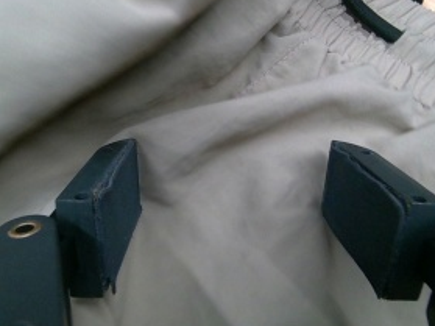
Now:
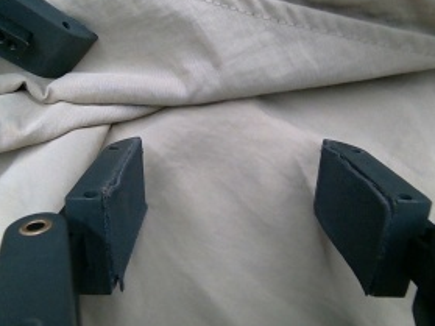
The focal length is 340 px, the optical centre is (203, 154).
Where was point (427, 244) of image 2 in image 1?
on the gripper
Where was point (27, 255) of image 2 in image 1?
on the gripper
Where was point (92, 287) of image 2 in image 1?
on the gripper
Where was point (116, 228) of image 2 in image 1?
on the gripper
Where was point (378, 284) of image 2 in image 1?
on the gripper
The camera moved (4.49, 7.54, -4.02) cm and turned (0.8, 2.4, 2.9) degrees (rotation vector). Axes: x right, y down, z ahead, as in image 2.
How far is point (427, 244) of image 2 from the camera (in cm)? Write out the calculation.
In image 1: it moves with the camera, so can't triangulate
Estimated depth ≈ 6.5 cm
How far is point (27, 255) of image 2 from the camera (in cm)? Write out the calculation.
In image 1: it moves with the camera, so can't triangulate
Estimated depth ≈ 5.7 cm
